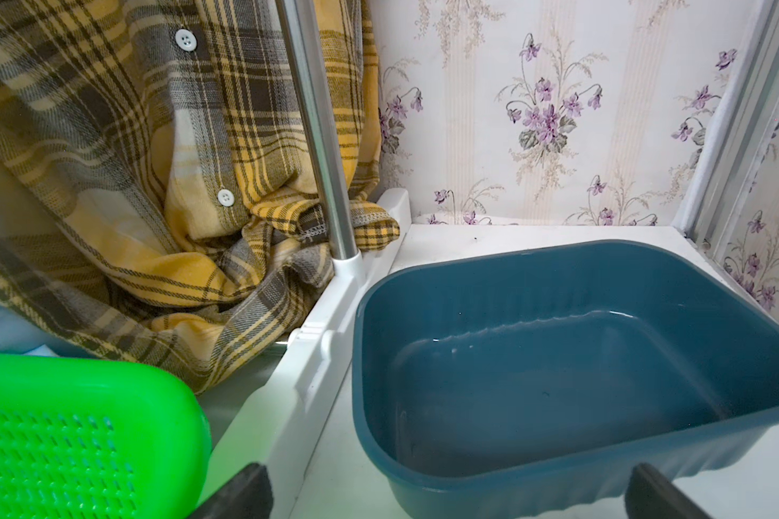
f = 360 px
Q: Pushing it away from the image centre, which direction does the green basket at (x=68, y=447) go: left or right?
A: left
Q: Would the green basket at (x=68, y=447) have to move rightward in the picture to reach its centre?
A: yes
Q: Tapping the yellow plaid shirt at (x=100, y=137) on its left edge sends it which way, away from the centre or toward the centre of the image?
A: toward the centre
